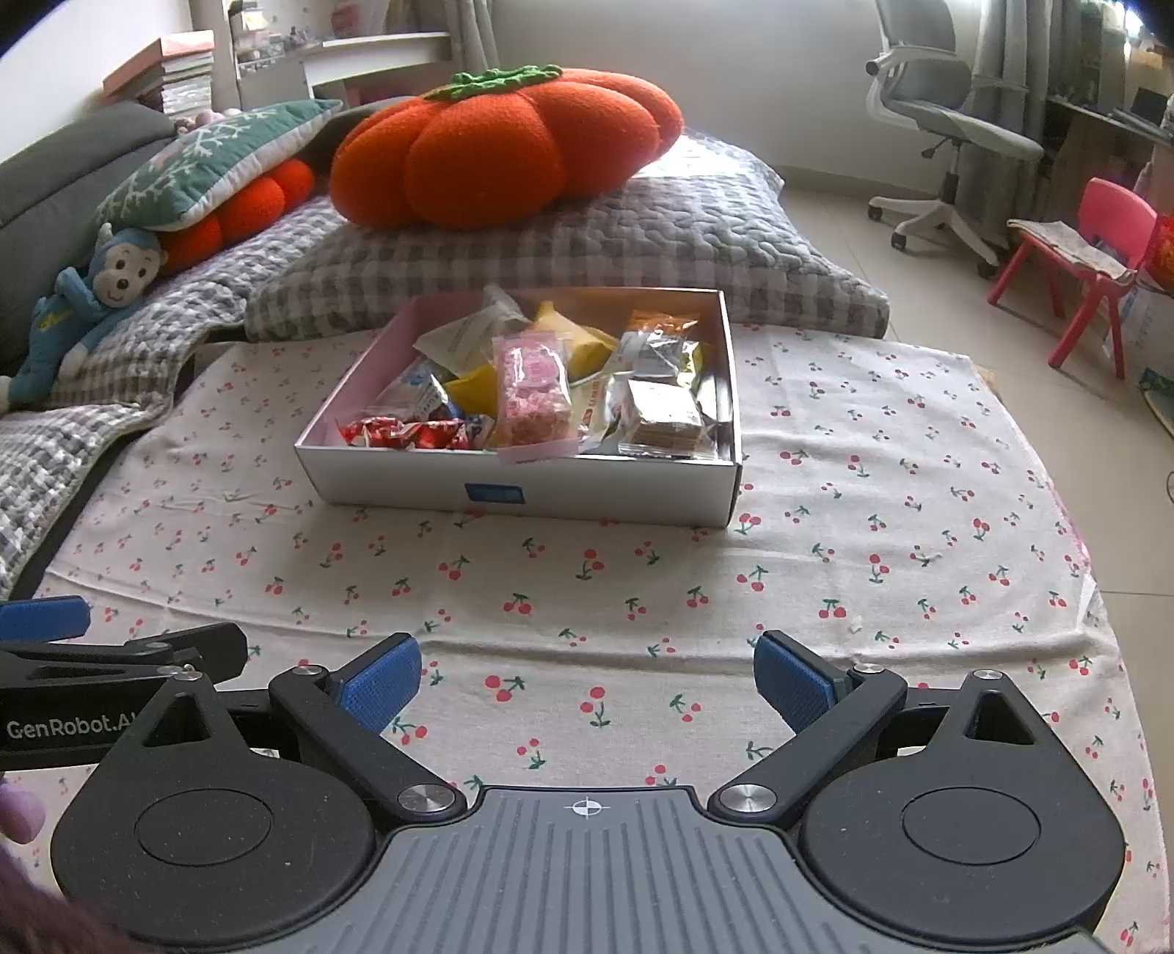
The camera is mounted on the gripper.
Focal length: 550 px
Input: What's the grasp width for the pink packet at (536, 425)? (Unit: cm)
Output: 3.5 cm
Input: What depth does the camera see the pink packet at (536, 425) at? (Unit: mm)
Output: 267 mm
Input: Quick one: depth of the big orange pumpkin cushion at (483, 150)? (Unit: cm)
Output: 37.4 cm
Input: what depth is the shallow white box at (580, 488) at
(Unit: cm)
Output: 27.9 cm
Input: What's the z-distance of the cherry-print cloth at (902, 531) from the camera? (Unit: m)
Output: 0.276 m
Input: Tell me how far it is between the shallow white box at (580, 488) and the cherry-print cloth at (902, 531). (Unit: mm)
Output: 185 mm
